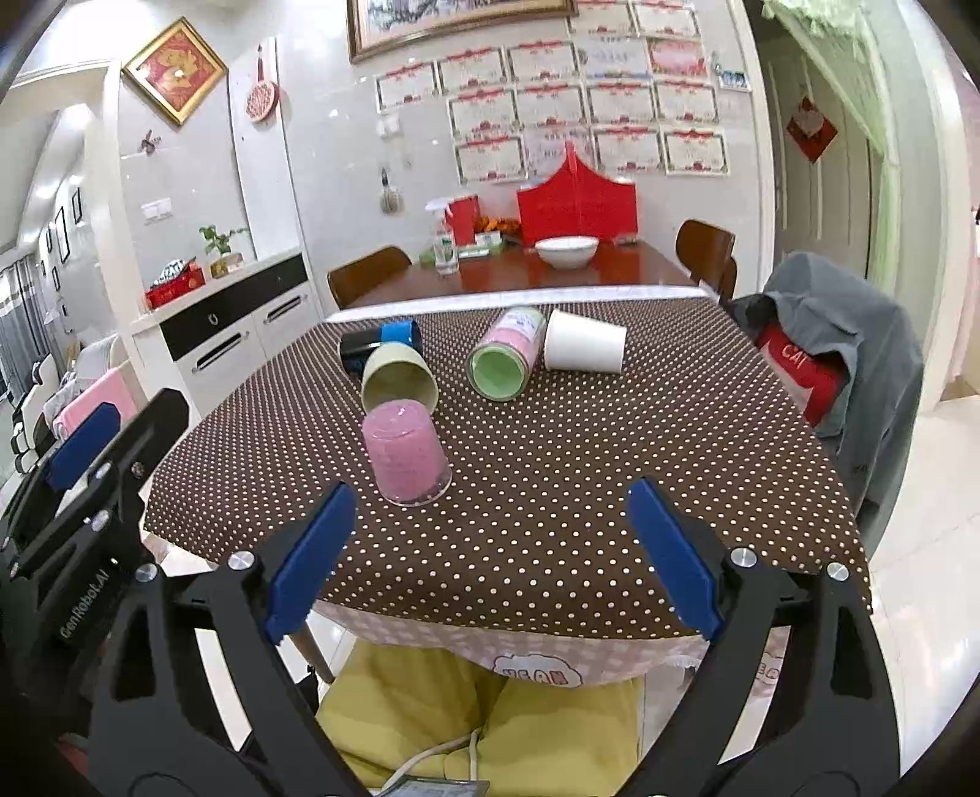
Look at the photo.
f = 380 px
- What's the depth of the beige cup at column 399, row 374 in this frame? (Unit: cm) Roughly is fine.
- 42 centimeters
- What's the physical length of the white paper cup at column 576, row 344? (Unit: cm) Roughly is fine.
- 9 centimeters
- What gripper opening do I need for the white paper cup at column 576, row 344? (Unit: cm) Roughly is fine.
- 6 centimeters
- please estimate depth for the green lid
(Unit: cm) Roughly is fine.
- 41 centimeters
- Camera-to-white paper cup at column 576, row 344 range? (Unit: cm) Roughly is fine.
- 41 centimeters
